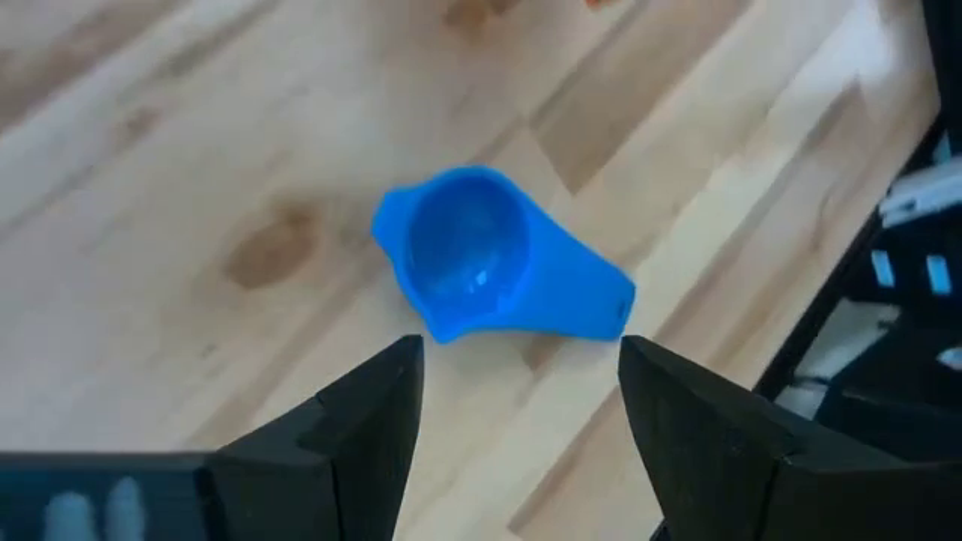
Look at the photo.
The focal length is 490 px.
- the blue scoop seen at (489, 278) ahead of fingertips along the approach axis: 69 mm
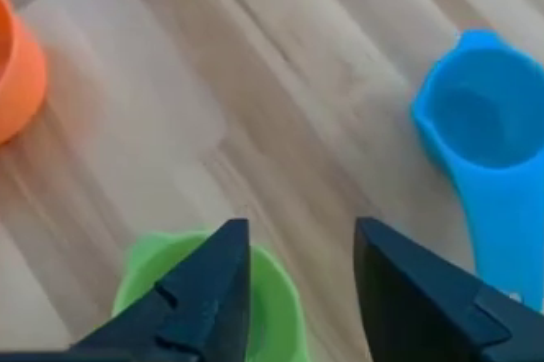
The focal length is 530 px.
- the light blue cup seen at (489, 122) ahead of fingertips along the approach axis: 164 mm
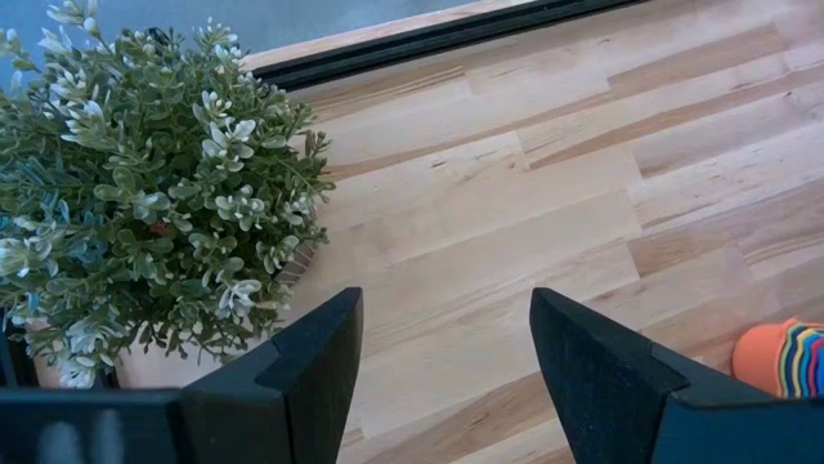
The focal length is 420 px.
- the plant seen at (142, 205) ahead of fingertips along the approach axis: 53 mm
